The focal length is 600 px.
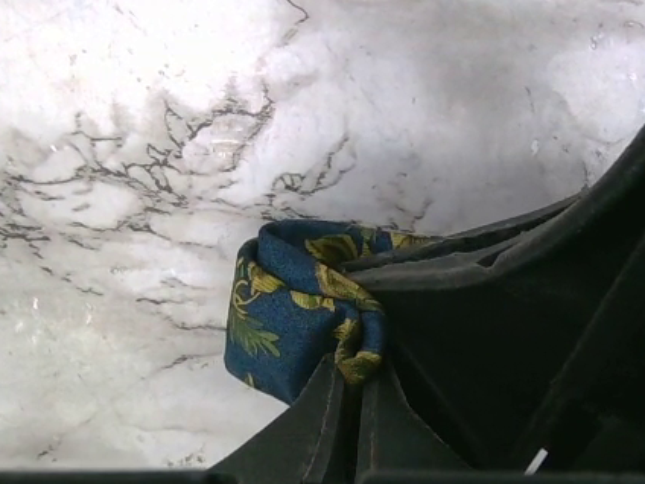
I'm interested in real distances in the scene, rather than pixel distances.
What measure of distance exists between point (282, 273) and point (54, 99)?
8.4cm

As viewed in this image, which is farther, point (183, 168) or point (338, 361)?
point (183, 168)

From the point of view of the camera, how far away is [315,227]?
170 millimetres

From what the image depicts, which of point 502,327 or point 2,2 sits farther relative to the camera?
point 2,2

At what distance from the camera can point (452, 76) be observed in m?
0.181

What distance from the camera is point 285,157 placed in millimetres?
183

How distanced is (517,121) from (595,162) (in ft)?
0.097

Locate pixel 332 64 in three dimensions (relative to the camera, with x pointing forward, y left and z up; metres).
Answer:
(0.179, -0.003, 0.051)

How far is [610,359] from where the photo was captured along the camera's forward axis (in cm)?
8.6

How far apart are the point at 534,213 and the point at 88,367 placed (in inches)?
5.55

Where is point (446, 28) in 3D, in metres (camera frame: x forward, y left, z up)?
(0.179, -0.037, 0.063)

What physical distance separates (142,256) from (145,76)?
0.052 meters

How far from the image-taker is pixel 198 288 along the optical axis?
0.188 m

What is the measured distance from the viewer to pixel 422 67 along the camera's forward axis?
180 mm

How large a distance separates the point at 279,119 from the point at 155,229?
0.161 ft

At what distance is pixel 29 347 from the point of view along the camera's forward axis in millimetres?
189

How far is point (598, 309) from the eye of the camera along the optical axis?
87 millimetres

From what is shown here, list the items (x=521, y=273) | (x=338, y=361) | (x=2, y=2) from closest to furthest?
1. (x=521, y=273)
2. (x=338, y=361)
3. (x=2, y=2)

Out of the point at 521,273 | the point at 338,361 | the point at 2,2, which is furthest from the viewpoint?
the point at 2,2

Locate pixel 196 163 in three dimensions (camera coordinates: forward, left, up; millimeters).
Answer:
(182, 36, 23)

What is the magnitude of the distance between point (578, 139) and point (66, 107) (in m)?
0.153

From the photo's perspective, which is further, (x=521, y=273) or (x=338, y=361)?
(x=338, y=361)

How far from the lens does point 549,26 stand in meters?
0.179
